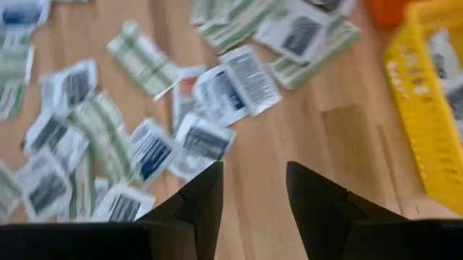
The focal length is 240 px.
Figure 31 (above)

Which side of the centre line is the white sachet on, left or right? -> Left.
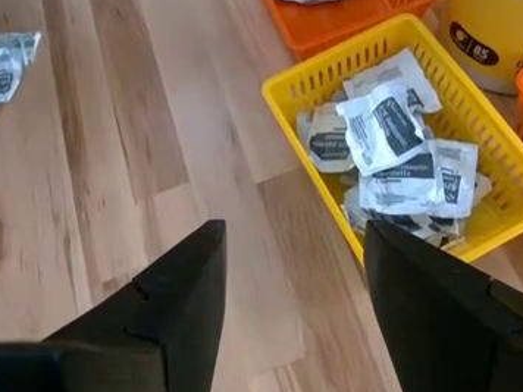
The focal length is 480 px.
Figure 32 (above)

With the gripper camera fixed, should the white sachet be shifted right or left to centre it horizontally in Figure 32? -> Left.
